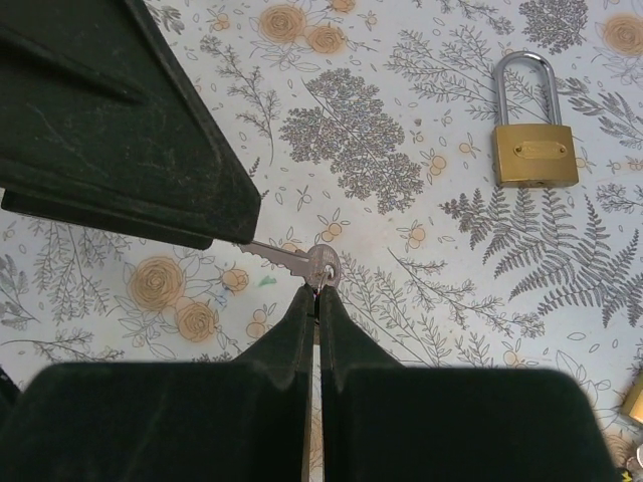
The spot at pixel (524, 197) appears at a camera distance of 29.4 centimetres.
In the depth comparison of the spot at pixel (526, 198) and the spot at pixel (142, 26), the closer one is the spot at pixel (142, 26).
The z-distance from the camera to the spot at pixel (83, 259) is 28.8 centimetres.
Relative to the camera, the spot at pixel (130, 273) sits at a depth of 28.5 centimetres.
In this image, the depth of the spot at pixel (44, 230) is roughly 29.4 centimetres.
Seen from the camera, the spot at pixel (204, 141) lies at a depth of 8.6 centimetres.
